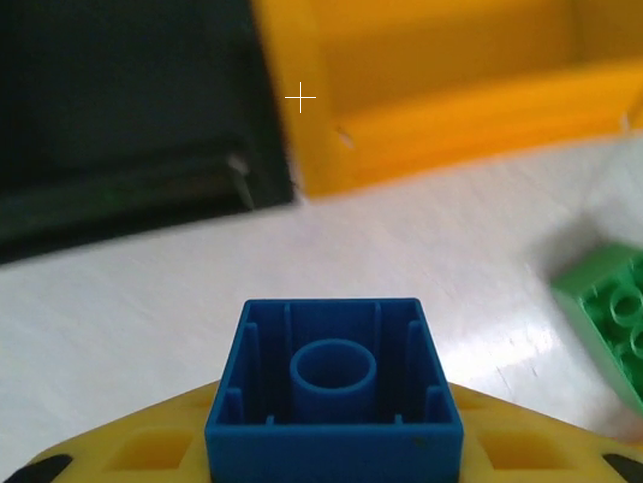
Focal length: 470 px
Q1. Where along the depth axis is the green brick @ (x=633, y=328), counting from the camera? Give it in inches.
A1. 6.7

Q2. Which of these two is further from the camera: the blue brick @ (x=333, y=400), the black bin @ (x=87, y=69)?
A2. black bin

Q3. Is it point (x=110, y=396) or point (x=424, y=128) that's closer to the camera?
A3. point (x=424, y=128)

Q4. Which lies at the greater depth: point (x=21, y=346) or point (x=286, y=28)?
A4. point (x=21, y=346)

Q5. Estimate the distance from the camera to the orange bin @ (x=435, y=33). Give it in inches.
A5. 6.4

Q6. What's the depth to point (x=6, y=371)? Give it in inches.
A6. 7.2

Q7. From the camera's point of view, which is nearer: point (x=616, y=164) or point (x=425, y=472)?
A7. point (x=425, y=472)

